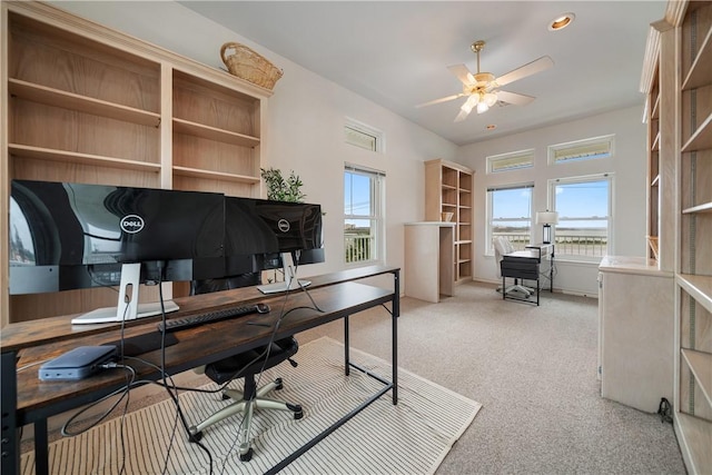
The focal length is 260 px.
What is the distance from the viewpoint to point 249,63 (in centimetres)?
228

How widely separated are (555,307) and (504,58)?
343cm

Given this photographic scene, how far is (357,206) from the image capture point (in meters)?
3.88

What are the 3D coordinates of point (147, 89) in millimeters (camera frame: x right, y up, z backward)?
(-1623, 1151, -2029)

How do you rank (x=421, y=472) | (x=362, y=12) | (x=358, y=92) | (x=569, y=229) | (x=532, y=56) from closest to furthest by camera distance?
1. (x=421, y=472)
2. (x=362, y=12)
3. (x=532, y=56)
4. (x=358, y=92)
5. (x=569, y=229)

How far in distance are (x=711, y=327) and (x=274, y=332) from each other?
2.26 metres

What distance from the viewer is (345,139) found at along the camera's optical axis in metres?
3.61

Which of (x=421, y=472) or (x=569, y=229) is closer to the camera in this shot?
(x=421, y=472)

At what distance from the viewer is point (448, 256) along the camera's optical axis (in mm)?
4555

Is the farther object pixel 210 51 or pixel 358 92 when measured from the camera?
pixel 358 92

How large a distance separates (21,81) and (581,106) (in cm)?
603

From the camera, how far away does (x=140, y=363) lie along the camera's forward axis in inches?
34.7

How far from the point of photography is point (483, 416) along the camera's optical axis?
164cm

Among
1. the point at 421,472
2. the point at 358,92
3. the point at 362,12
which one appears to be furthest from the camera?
the point at 358,92

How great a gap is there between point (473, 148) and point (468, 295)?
3269 millimetres

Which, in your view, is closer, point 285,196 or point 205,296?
point 205,296

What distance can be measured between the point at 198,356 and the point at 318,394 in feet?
3.90

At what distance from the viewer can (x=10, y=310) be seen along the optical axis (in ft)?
5.34

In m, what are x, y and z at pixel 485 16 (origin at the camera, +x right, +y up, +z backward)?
(1.13, 1.93, -2.27)

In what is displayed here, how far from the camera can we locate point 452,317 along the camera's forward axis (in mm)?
3475

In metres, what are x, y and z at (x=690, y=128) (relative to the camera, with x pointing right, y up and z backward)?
(1.88, 0.61, -1.47)

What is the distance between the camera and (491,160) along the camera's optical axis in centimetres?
561

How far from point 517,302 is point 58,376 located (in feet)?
15.9
